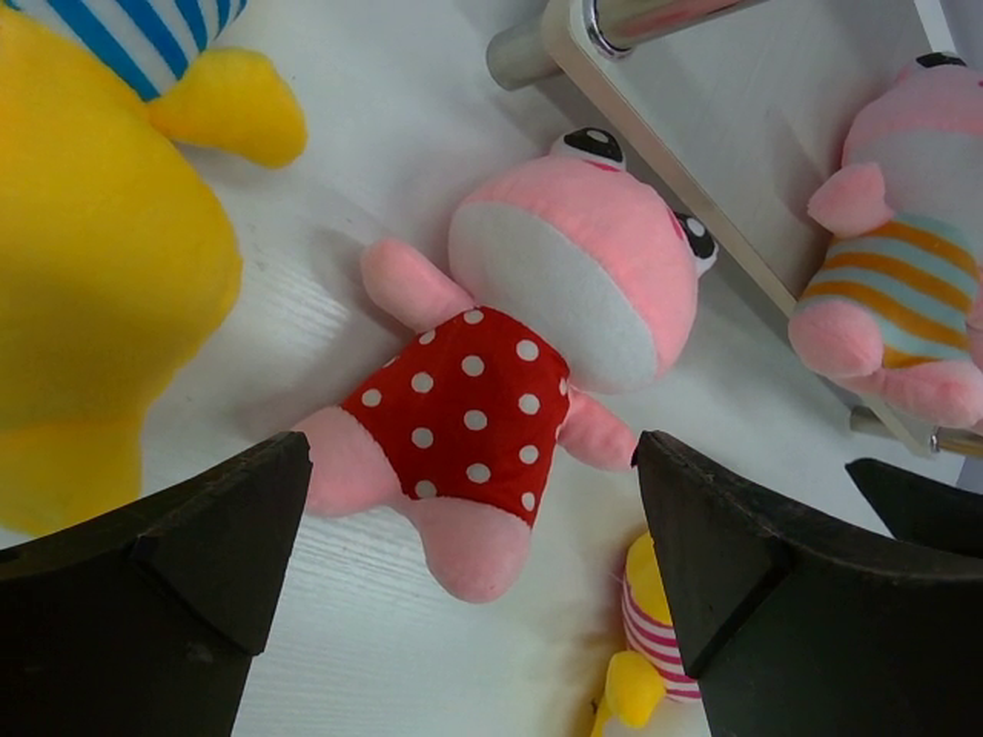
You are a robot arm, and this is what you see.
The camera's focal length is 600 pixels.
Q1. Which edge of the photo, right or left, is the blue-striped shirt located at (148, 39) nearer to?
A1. left

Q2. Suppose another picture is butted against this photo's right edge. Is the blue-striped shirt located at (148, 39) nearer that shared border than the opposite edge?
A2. no

